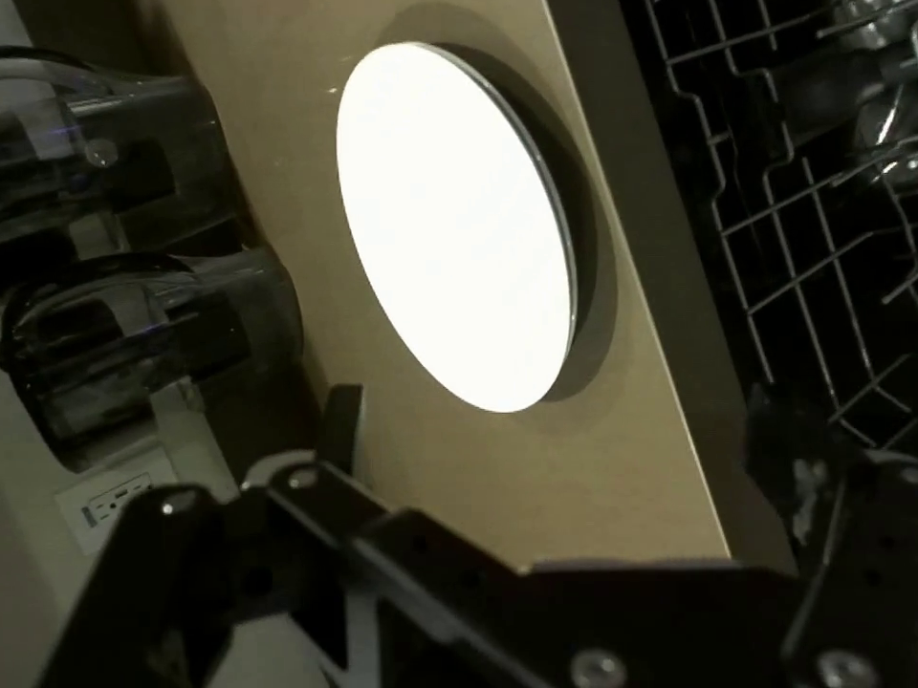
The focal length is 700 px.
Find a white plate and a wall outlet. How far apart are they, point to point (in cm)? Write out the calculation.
White plate: pixel (452, 208), depth ≈ 37.3 cm
Wall outlet: pixel (92, 503), depth ≈ 77.8 cm
Difference in the image plane ≈ 45.9 cm
Depth difference = 77.8 − 37.3 = 40.5 cm
Straight-line distance = √(difference in the image plane² + depth difference²) = √(45.9² + 40.5²) = 61.2 cm
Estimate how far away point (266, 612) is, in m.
0.116
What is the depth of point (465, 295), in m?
0.395
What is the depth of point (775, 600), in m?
0.089
